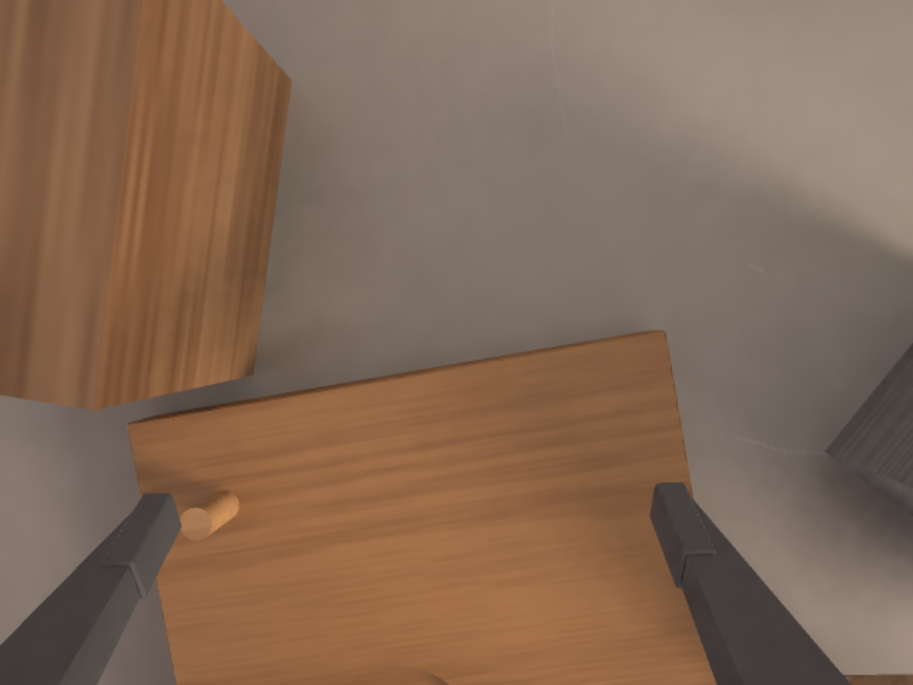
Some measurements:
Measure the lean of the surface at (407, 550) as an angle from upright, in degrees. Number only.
90
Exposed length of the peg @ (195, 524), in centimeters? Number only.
1.6
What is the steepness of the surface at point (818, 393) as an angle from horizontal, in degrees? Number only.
0
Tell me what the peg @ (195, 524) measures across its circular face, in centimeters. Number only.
0.8
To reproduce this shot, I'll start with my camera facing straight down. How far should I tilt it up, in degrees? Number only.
5
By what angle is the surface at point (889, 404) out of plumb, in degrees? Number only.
0
